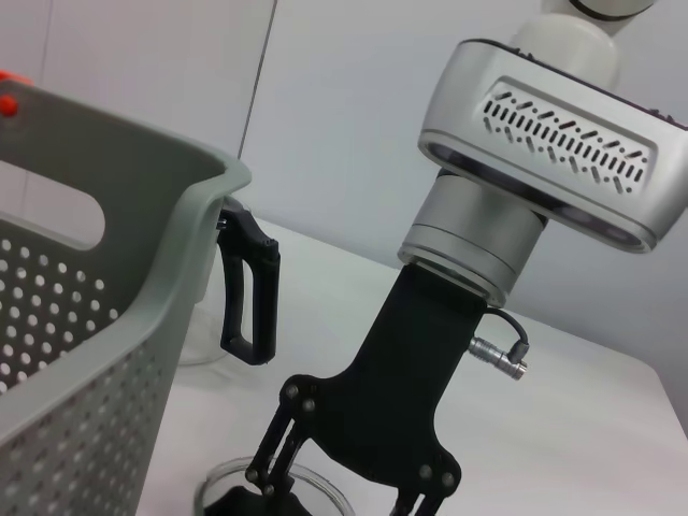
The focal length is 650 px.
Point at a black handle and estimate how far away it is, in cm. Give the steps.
Location: (242, 242)
Edges: (247, 210), (252, 365)
Span in pixels = sqrt((252 - 247)^2 + (365 - 210)^2) = 155 px
Physical span ≈ 11.0 cm
Depth = focal length * physical span / span in pixels = 650 * 11.0 / 155 = 46.1 cm
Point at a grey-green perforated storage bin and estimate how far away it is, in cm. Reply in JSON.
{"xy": [94, 319], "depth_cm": 29.4}
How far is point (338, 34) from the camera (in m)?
0.800
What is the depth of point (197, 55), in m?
0.687
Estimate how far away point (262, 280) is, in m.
0.446
